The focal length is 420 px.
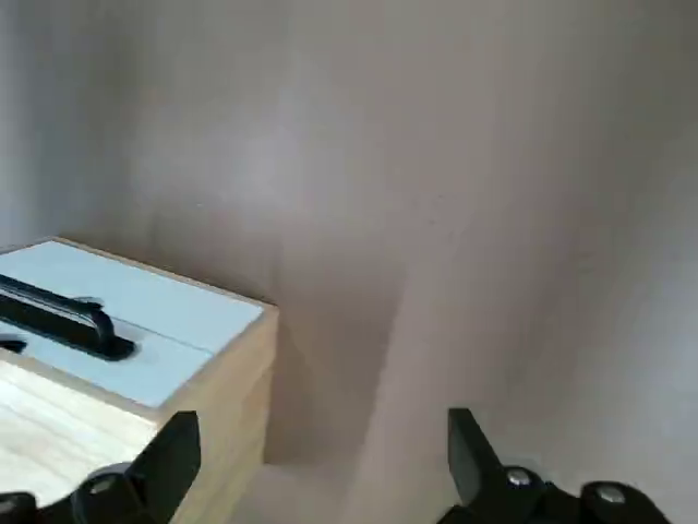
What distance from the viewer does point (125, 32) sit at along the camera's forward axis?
0.442 metres

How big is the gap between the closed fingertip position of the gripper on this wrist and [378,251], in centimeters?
29.2

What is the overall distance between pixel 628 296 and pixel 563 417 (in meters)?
0.146

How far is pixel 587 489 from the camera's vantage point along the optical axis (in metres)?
0.093

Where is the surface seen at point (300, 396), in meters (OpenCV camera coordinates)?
(-0.064, 0.170, 0.538)

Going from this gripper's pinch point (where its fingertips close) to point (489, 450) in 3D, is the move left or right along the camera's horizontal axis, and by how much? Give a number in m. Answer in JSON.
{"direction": "right", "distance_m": 0.045}

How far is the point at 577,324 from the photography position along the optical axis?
39.9 cm

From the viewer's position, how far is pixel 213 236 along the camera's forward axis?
19.54 inches

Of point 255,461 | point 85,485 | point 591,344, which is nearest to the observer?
point 85,485

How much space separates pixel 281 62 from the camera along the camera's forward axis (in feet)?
1.319

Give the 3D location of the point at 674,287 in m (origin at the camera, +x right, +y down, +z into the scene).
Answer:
(0.281, 0.021, 0.363)

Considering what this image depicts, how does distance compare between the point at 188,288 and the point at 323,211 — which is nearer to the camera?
the point at 323,211

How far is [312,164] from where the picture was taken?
428 mm

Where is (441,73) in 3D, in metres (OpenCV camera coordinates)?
(0.078, -0.164, 0.363)

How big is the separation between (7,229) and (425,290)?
1.976ft

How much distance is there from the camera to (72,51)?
471 mm

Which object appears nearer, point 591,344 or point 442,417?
point 591,344

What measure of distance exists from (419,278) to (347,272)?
0.255 feet

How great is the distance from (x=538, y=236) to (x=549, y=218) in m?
0.018

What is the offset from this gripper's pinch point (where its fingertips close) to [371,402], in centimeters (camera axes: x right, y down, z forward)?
(3.4, 11.2, 35.1)

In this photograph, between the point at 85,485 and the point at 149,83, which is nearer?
the point at 85,485

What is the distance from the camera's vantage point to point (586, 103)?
1.107 feet

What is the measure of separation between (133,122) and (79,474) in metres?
0.364

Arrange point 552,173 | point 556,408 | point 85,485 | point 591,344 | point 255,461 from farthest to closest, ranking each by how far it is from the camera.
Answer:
1. point 255,461
2. point 556,408
3. point 591,344
4. point 552,173
5. point 85,485

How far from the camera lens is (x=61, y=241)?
553 mm

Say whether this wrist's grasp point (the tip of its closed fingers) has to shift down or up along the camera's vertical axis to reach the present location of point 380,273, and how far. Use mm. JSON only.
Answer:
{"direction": "up", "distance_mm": 45}

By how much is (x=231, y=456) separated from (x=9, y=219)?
0.466 metres
